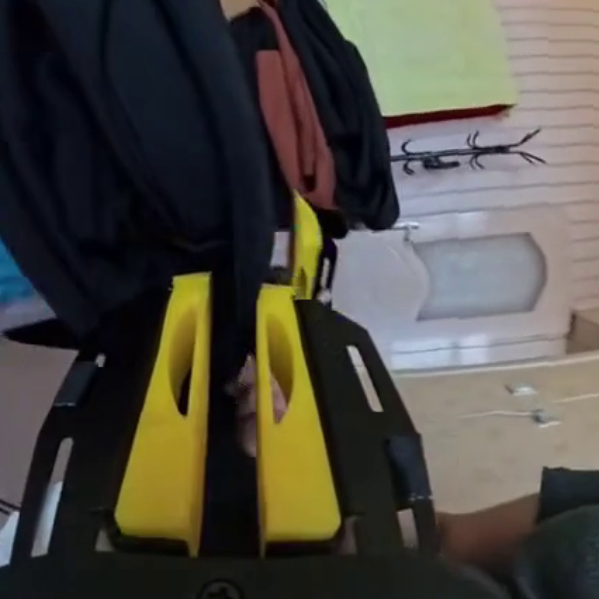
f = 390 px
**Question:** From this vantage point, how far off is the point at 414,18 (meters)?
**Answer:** 2.076 meters

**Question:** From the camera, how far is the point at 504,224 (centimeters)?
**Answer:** 260.2 centimeters

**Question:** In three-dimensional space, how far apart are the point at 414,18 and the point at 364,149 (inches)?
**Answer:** 82.1 inches

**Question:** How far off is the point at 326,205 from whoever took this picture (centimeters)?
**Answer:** 73.1 centimeters

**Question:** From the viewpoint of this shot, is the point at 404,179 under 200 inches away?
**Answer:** Yep

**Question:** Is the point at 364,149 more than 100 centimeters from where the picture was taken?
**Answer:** Nope

